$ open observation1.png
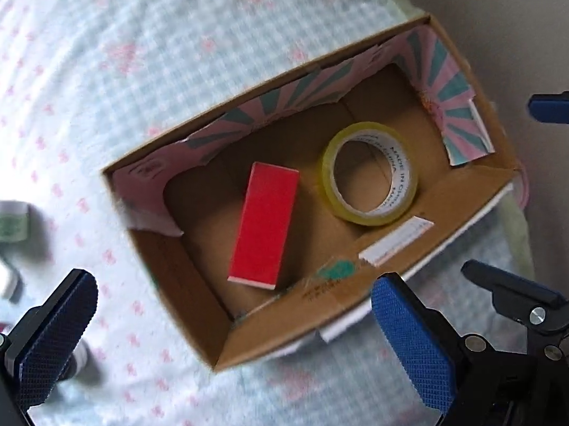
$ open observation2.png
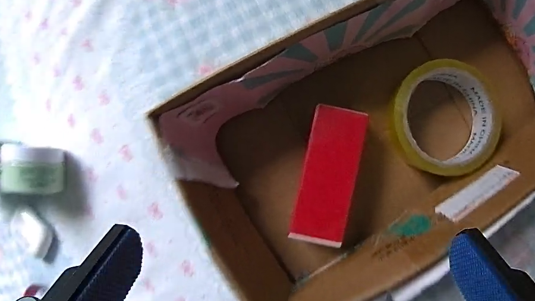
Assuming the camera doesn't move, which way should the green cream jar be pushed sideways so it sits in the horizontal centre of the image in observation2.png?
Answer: right
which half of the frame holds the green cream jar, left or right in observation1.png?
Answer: left
